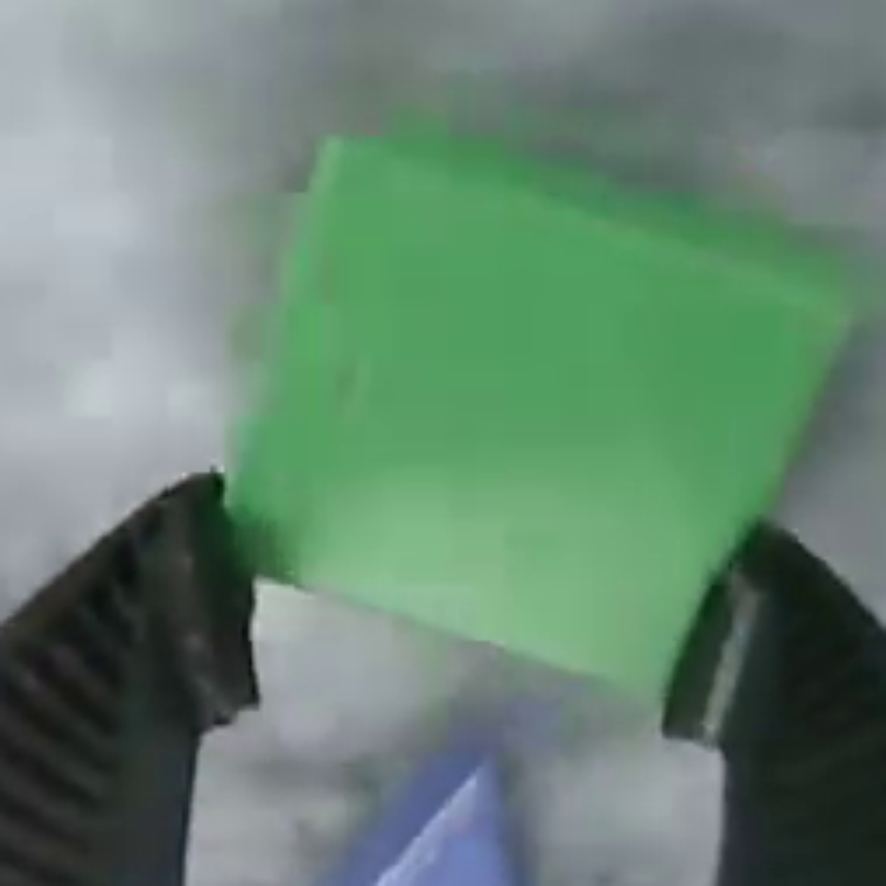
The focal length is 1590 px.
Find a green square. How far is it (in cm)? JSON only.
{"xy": [544, 376], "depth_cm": 10.7}
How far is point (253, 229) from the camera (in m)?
0.12
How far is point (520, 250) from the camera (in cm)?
10.4
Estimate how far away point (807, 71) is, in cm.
11.3
